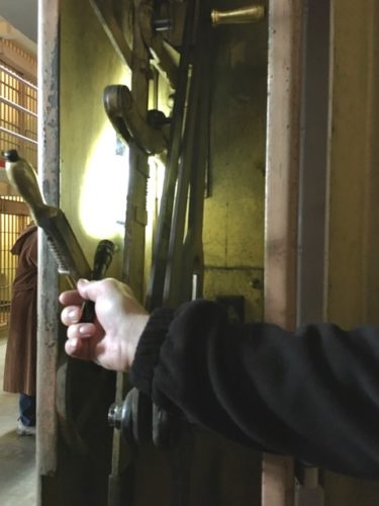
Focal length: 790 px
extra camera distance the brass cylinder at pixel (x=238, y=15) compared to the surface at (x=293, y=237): 34 cm.
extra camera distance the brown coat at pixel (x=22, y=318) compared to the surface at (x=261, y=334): 297 cm.
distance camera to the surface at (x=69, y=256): 172 cm.
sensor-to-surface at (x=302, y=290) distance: 158 cm.
